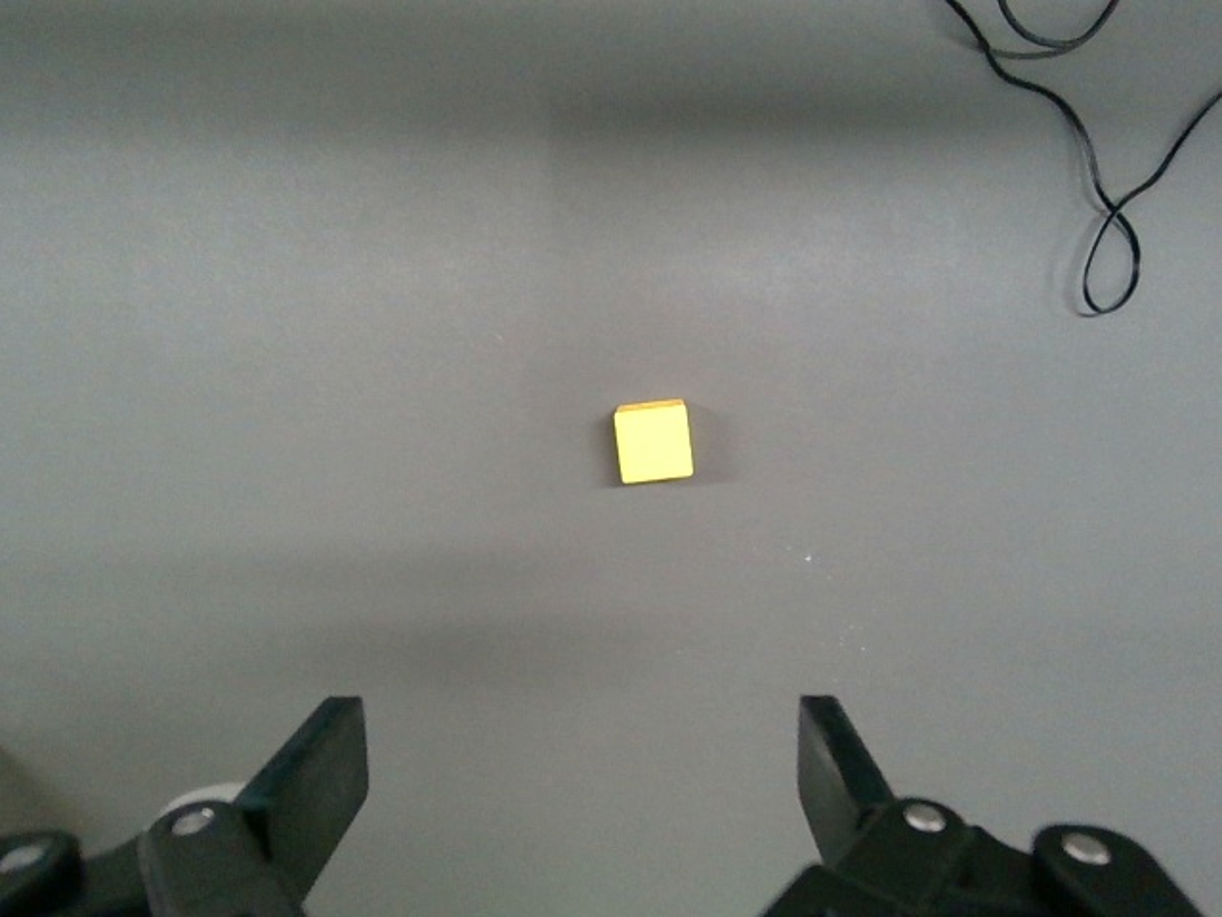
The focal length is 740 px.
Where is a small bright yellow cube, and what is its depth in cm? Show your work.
Location: (652, 430)
Edges: (649, 404), (657, 480)
Apparent size = √((657 − 649)² + (480 − 404)²) = 76 px
Real size ≈ 5.3 cm
Distance from the camera = focal length × real size ÷ apparent size = 740 × 5.3 ÷ 76 = 51.6 cm
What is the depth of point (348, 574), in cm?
58.9
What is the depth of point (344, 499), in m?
0.58
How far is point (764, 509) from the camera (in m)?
0.57
